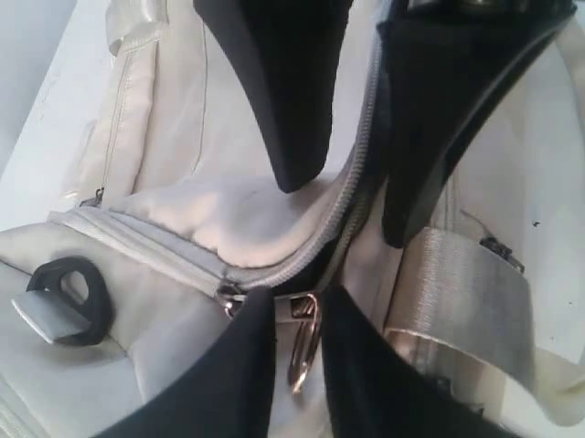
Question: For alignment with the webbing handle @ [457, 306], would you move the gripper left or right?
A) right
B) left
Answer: A

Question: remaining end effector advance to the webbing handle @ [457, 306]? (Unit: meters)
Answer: 0.020 meters

